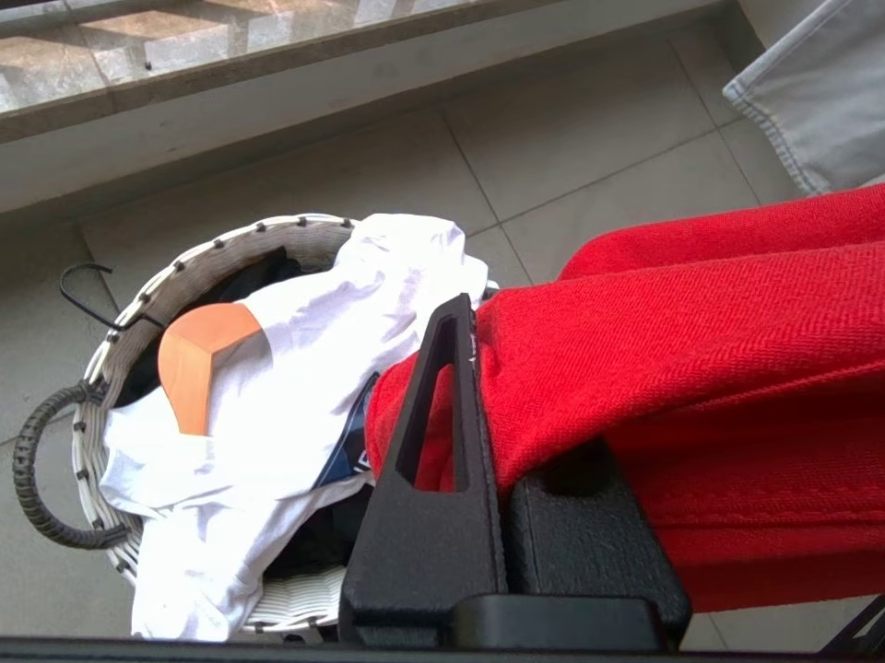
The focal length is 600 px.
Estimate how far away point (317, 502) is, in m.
0.514
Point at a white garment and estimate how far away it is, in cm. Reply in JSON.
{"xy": [282, 388], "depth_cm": 52.2}
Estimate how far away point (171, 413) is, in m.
0.494
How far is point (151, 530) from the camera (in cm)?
47.1
